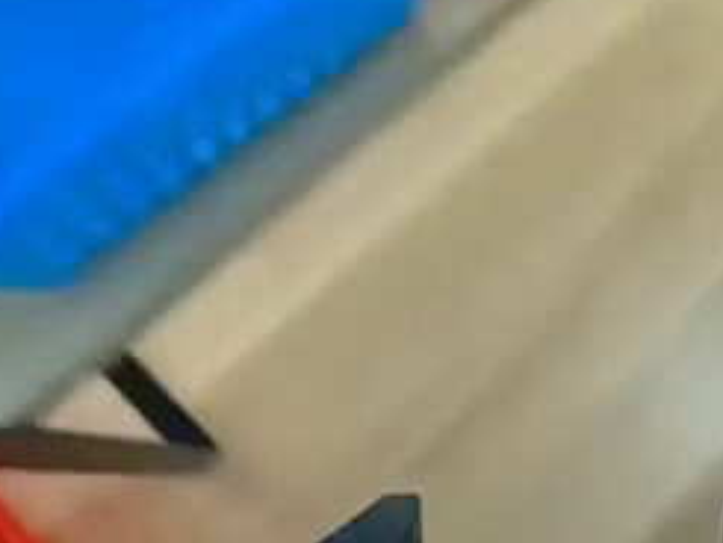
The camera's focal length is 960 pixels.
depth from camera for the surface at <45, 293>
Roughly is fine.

0.18 meters

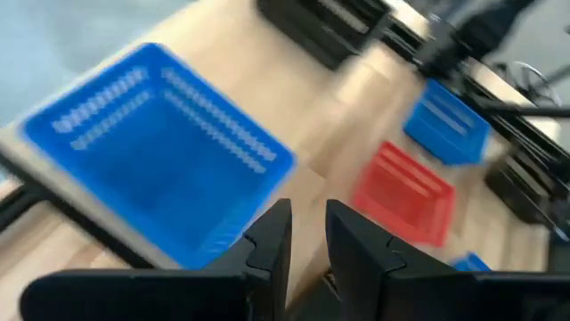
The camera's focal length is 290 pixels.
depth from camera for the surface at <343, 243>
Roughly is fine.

0.08 meters

